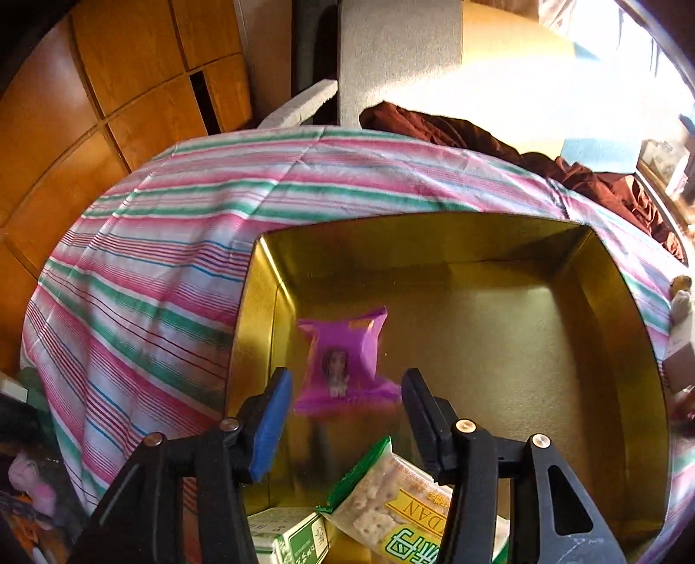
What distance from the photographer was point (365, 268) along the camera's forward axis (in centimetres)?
20.0

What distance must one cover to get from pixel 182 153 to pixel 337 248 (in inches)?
18.00

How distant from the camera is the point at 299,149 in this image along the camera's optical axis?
322 mm

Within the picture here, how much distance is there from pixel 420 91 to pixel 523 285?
0.748 m

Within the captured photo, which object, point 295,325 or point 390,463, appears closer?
point 390,463

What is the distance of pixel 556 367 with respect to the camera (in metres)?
0.148

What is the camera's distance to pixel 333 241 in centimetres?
17.5

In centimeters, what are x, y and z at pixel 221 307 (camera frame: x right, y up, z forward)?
(-10.0, -0.3, 19.8)

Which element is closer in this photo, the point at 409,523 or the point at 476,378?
the point at 409,523

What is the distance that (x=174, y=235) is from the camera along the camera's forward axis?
0.837 feet

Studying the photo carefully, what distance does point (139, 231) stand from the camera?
27.3 centimetres

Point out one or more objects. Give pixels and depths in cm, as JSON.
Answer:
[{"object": "green-edged cracker packet", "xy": [390, 504], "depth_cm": 10.0}, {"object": "gold tin", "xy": [434, 224], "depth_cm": 16.7}, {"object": "purple snack packet", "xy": [344, 360], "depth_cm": 13.6}]

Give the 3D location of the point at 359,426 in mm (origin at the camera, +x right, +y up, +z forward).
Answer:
(8, -73, 145)

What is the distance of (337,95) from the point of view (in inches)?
26.43

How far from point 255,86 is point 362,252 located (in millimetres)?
1253

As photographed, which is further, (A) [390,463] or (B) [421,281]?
(B) [421,281]

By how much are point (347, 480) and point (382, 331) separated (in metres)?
0.098

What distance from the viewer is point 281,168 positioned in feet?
0.977
